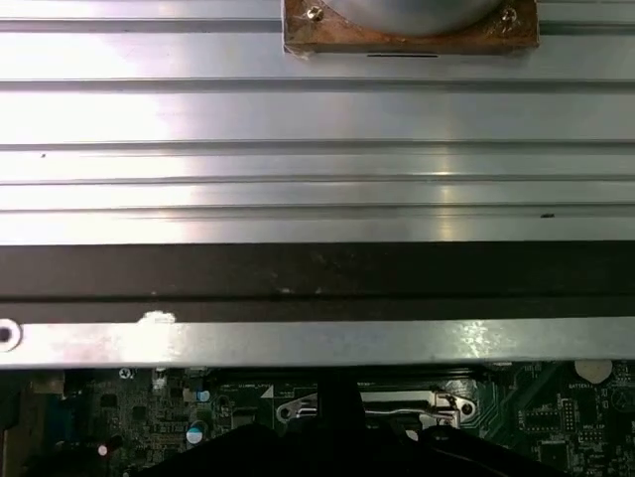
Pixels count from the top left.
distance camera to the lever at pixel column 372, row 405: 20 cm
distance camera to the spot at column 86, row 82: 24 cm
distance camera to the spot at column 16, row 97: 23 cm
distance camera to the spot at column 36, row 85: 23 cm
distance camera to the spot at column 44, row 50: 24 cm
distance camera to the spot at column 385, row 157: 24 cm
